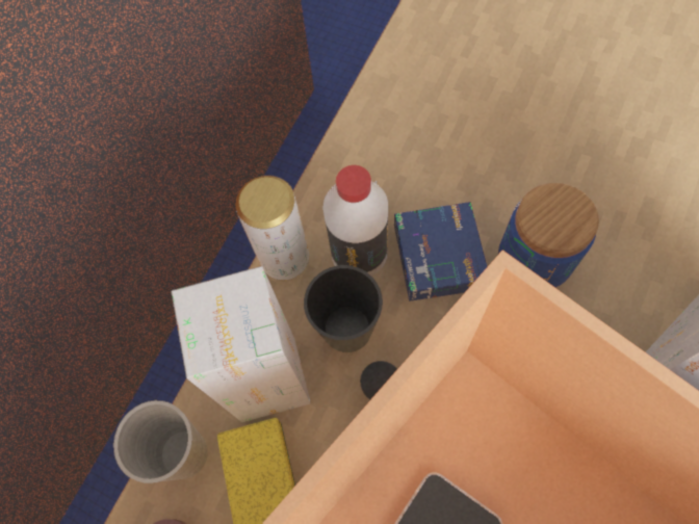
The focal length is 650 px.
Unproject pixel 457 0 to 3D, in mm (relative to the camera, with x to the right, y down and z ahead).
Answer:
(133, -324, 819)

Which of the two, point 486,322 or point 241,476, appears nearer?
point 486,322

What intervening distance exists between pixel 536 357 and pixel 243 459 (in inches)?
10.79

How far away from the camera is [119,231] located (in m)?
0.986

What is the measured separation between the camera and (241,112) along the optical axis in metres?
1.220

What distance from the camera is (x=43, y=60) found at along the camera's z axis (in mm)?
709

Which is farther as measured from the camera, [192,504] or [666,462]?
[192,504]

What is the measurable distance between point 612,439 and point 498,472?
0.106 metres

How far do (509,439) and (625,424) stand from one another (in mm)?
130

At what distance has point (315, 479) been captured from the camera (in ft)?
1.307

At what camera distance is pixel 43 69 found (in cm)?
71.3

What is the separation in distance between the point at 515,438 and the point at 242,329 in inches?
11.71

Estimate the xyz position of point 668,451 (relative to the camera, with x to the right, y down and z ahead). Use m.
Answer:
(0.229, 0.137, 0.487)

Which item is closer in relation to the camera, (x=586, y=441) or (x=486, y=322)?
(x=486, y=322)

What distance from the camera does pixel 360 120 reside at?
0.759m

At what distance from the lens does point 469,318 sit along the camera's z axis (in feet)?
1.560

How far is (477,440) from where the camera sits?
2.013 ft
